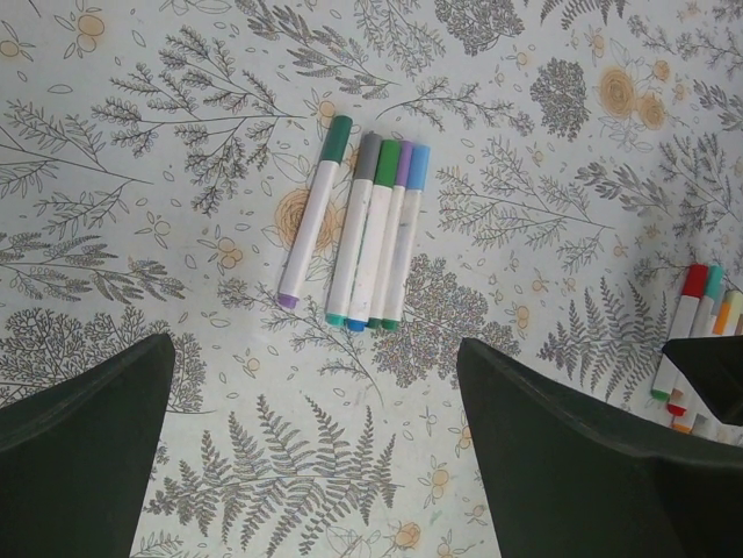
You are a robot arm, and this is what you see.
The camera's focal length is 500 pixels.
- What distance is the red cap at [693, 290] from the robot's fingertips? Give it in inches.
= 16.6
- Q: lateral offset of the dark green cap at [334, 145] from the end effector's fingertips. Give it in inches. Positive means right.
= +0.3
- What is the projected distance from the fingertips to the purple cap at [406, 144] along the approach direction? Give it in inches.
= 7.7
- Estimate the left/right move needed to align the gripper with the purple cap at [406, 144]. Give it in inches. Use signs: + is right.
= +2.1
